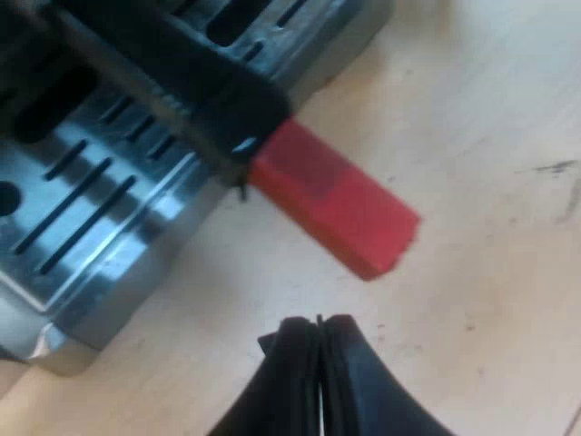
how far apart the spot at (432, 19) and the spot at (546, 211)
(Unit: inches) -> Looks like 6 in.
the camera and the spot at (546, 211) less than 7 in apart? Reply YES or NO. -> NO
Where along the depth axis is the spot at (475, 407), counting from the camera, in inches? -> About 13 in from the camera.
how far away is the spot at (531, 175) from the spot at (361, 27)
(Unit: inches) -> approx 6 in
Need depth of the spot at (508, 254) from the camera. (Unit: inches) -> About 14 in from the camera.
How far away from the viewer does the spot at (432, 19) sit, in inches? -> Maybe 16 in.
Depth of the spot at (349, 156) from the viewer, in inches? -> Close to 14 in.
